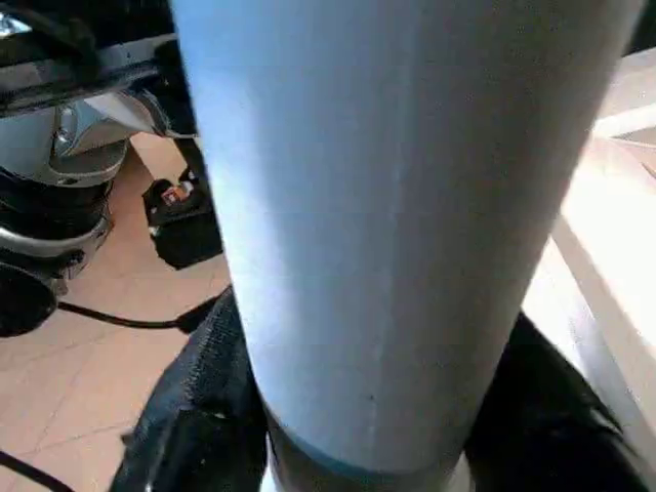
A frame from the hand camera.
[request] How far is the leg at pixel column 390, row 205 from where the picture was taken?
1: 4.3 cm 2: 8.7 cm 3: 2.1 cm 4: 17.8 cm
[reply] 1
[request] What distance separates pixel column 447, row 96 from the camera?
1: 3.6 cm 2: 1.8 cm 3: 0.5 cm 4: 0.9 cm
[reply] 1
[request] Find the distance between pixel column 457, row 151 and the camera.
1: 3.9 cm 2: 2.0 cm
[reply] 1
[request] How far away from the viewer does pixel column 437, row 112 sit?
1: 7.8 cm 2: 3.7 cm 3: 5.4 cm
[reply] 2
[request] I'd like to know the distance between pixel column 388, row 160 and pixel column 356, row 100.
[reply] 0.7 cm
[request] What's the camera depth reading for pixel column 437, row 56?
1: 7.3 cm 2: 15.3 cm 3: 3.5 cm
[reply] 3
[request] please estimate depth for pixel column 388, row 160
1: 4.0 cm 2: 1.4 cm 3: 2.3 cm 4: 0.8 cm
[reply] 1
